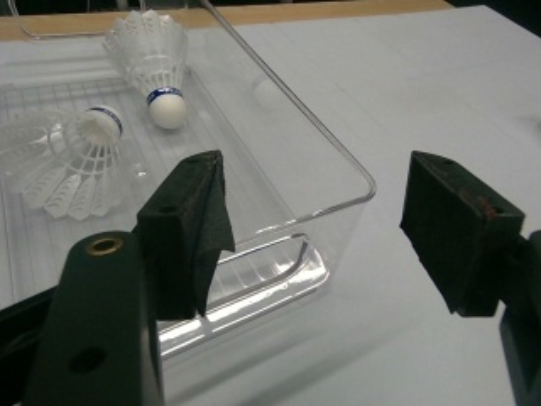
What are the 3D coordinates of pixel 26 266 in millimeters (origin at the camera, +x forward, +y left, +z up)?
(198, 126, -33)

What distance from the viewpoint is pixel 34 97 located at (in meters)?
0.294

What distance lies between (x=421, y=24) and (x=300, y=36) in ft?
0.669

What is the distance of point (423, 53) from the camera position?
0.439 meters

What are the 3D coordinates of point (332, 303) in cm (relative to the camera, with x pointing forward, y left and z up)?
(20.1, -3.4, -5.6)

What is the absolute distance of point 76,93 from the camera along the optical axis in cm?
30.2

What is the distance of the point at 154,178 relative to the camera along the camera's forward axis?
0.817 ft

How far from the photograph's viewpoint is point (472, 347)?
191 mm

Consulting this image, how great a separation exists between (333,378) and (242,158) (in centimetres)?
16.2

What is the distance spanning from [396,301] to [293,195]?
9.7cm

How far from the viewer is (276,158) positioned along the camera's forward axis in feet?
0.909

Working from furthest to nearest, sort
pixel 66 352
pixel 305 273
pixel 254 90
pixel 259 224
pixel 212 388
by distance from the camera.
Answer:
1. pixel 254 90
2. pixel 259 224
3. pixel 305 273
4. pixel 212 388
5. pixel 66 352

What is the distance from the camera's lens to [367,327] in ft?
0.633

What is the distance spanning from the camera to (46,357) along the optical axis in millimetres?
54

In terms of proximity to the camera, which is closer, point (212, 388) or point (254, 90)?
point (212, 388)

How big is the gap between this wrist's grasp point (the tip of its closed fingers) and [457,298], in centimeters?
4.8

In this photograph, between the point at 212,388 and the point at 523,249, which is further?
the point at 212,388

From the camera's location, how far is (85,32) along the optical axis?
14.50 inches

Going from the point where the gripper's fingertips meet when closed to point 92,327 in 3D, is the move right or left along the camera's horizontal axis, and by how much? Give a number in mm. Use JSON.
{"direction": "left", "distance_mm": 40}

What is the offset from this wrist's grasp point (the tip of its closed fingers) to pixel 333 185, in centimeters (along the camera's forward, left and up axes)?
(7.9, -2.0, 0.5)

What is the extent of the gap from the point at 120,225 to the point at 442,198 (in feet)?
0.611

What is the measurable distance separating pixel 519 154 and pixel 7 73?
17.45 inches

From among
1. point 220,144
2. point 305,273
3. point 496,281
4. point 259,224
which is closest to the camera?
point 496,281

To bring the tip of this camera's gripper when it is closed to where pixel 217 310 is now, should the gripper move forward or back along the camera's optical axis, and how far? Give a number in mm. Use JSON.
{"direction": "forward", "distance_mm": 84}

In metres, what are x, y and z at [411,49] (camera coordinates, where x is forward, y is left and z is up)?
(0.443, -0.176, 0.190)

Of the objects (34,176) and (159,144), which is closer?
(34,176)

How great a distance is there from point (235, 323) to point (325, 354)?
0.048m
